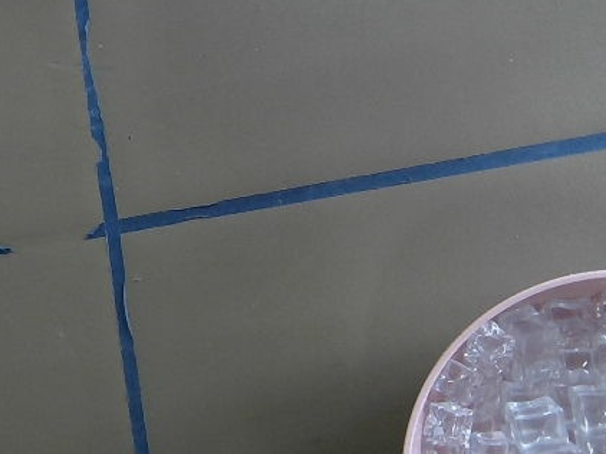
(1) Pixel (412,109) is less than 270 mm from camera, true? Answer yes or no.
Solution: No.
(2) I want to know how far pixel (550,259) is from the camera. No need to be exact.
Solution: Roughly 413 mm.
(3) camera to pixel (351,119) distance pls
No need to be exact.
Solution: Roughly 426 mm.
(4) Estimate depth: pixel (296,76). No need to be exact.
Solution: Roughly 430 mm.
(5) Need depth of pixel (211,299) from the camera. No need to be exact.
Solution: Roughly 432 mm.
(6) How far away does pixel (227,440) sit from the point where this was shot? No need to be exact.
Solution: Roughly 428 mm.
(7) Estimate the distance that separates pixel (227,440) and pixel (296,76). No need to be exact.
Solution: Roughly 239 mm.
